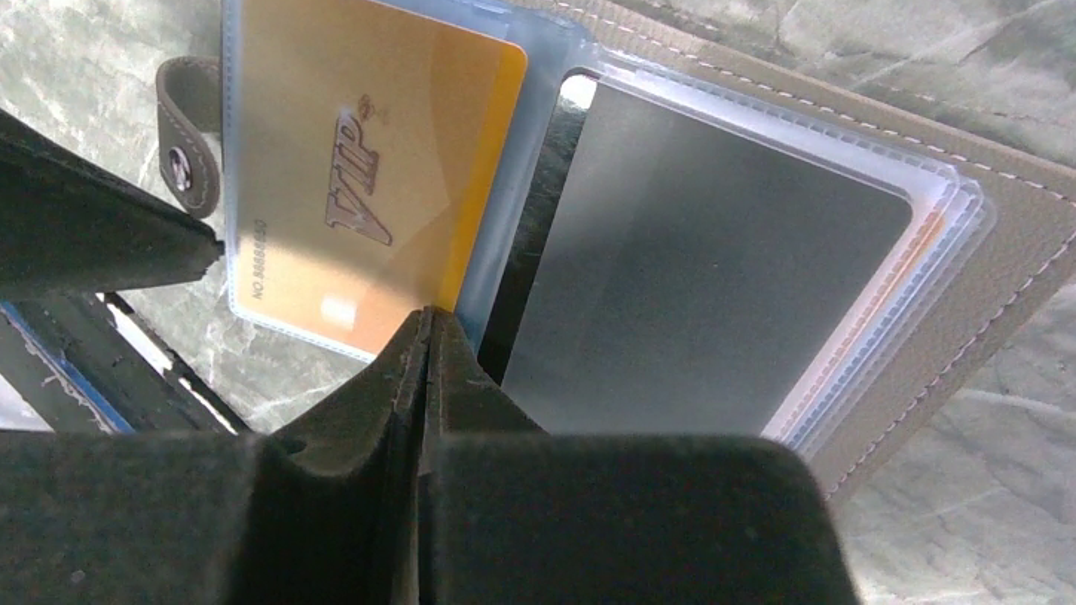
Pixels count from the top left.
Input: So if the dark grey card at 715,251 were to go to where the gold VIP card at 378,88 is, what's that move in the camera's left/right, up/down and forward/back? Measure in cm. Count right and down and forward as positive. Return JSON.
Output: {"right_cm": -5.8, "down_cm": -3.1, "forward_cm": 1.5}
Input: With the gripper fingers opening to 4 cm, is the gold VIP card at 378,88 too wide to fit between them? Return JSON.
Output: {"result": true}
